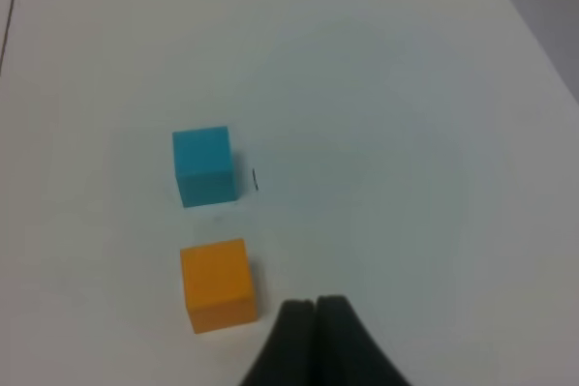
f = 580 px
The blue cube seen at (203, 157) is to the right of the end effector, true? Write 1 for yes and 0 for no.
0
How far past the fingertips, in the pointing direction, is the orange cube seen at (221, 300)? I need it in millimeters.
Projected onto the approach axis, the distance from the fingertips to the orange cube seen at (221, 300) comes to 193 millimeters.
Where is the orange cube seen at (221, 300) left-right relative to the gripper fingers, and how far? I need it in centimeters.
The lateral move that lines the hand up with the orange cube seen at (221, 300) is 4.2 centimeters to the left.
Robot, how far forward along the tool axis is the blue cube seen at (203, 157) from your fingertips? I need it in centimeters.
The forward offset of the blue cube seen at (203, 157) from the gripper's fingertips along the tool axis is 28.5 centimeters.
